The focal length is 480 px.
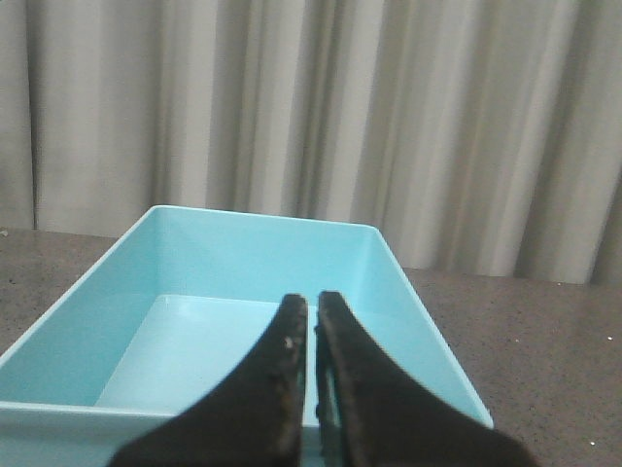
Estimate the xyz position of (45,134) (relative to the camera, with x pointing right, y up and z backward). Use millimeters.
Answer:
(-349, 104, -634)

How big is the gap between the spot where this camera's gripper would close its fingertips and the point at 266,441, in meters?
0.06

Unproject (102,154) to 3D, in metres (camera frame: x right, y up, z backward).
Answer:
(-0.278, 0.079, -0.641)

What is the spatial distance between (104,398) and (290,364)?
0.34 metres

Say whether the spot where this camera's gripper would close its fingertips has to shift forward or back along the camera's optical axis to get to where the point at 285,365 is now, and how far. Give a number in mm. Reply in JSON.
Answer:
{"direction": "back", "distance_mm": 39}

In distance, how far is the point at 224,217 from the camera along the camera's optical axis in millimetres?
503

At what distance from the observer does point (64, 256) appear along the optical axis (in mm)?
586

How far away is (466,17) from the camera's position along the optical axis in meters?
0.62

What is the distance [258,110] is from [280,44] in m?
0.09

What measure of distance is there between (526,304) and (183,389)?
18.21 inches

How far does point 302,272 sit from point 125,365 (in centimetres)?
20.0

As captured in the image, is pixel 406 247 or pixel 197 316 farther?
pixel 406 247

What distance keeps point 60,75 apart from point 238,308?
38.1 cm

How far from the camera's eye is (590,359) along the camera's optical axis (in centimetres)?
51.7

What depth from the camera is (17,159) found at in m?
0.63

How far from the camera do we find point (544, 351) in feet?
1.71

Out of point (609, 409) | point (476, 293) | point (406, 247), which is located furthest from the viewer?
point (406, 247)

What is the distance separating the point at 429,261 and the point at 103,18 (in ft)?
1.79

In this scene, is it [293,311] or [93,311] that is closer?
[293,311]

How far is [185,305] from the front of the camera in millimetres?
502

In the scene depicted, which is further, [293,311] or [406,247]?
[406,247]

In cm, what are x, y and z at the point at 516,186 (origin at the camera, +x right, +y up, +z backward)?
(28.9, 3.9, -68.0)

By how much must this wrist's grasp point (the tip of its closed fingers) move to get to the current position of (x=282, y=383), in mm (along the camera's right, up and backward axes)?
(-4, 8, 45)

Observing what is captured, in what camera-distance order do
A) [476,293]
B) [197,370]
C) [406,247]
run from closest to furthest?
[197,370]
[476,293]
[406,247]

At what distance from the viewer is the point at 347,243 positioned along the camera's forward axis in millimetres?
516

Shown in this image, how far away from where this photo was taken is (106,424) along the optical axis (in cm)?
21.2

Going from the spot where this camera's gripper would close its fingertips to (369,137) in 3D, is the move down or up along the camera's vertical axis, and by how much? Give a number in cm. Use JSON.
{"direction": "up", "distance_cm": 13.9}
